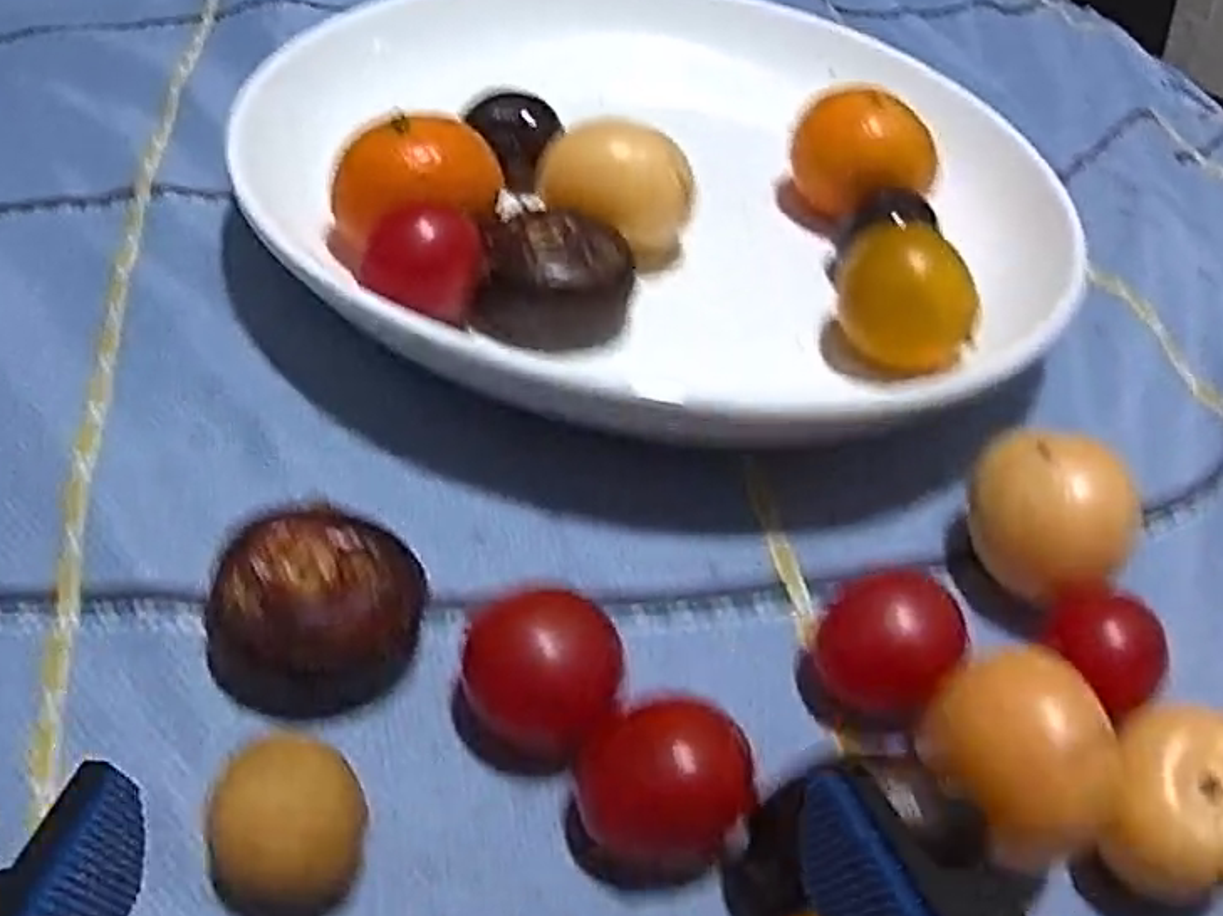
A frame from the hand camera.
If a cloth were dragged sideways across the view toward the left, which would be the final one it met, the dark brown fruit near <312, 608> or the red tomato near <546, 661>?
The dark brown fruit.
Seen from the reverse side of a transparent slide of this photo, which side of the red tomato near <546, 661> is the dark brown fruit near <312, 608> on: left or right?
Right.
